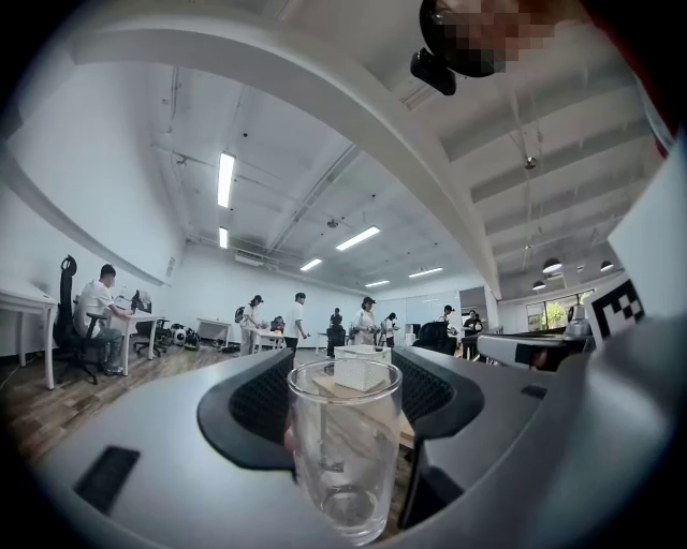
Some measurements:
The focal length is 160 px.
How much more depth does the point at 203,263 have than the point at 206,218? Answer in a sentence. The point at 203,263 sits 0.92 m further back.
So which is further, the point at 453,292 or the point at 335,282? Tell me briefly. Probably the point at 335,282.
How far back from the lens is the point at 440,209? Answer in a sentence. The point at 440,209 sits about 1.35 m away.
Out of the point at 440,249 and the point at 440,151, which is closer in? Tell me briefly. the point at 440,151
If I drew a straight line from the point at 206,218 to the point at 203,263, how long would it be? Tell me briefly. Close to 1.77 m.
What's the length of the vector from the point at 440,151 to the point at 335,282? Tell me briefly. Around 5.95 m.
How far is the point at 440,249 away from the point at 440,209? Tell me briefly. Close to 4.39 m.
